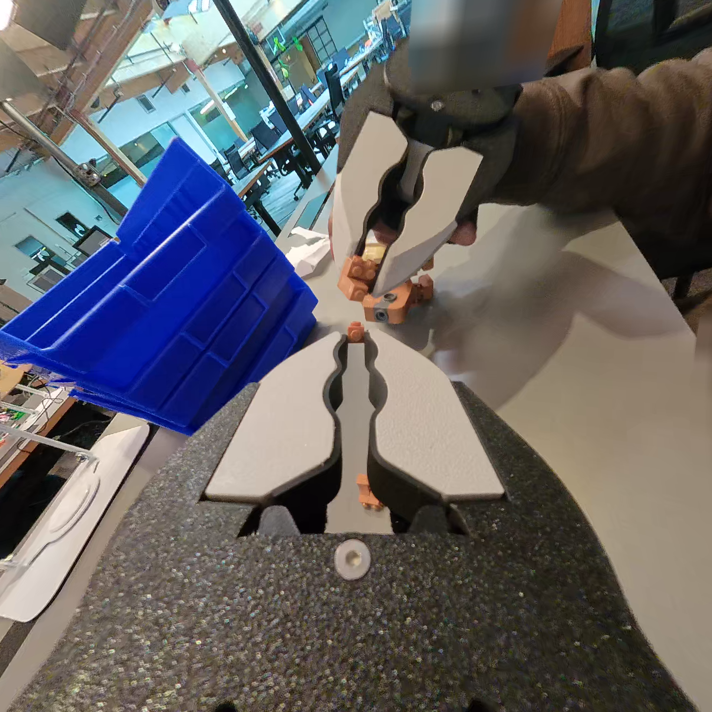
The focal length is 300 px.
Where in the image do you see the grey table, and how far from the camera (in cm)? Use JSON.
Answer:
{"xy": [577, 385], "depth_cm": 19.1}

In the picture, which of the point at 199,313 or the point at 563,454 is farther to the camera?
the point at 199,313

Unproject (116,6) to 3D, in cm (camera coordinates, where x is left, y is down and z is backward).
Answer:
(324.0, -473.3, -404.9)

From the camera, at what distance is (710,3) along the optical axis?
45.3 cm

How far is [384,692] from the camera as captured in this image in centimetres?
3.7

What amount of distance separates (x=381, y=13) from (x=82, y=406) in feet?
22.602

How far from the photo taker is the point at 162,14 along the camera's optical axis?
4.110m

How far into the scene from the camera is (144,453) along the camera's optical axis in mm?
414

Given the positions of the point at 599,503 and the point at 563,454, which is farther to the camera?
the point at 563,454

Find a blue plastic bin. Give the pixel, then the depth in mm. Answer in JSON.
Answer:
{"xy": [173, 308], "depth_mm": 244}

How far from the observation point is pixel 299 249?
0.579 meters

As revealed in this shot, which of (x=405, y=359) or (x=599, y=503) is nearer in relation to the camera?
(x=405, y=359)

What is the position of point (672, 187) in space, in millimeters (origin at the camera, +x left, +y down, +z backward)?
(-259, -137, -244)

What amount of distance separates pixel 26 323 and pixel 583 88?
2.037 feet

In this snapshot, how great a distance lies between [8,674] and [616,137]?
0.702 m

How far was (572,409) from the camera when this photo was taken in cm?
18.5

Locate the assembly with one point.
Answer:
(385, 304)

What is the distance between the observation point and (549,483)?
0.216 feet

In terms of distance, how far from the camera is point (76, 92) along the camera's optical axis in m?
4.831

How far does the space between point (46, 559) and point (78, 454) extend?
0.139 metres
